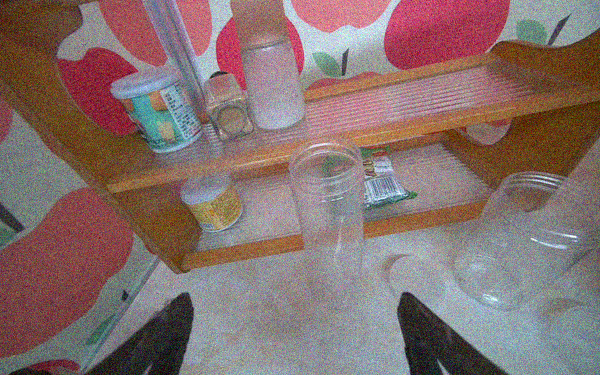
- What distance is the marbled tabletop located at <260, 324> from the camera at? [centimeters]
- 23.9 centimeters.
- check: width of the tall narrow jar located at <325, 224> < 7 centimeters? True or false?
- True.
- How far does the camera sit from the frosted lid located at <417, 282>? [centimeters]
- 24.3 centimeters.
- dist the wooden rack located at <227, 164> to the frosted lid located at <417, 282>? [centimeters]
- 24.4 centimeters.
